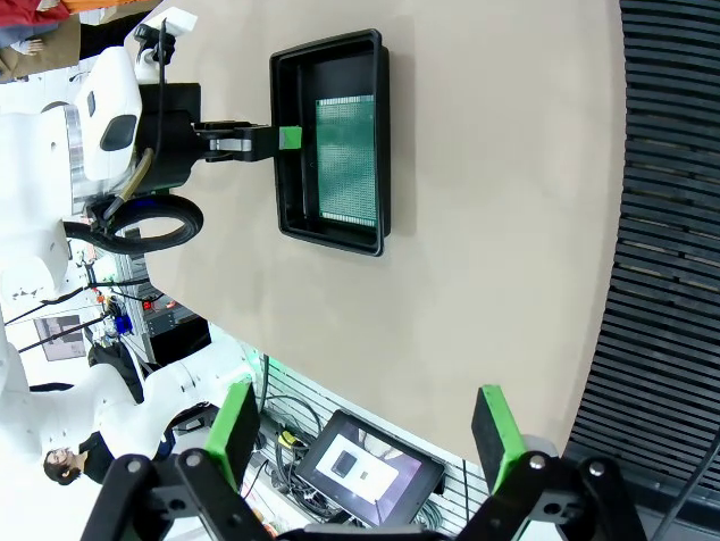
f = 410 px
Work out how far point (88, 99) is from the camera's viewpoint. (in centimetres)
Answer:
Around 21.1 cm.
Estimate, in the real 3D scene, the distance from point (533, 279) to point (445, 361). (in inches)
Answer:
That's roughly 4.8 in.
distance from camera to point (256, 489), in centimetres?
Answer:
Looks like 112.6 cm.
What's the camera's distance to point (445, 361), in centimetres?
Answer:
About 36.5 cm.
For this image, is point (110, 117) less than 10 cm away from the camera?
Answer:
no
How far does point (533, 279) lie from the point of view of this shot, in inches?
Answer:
Looks like 11.2 in.
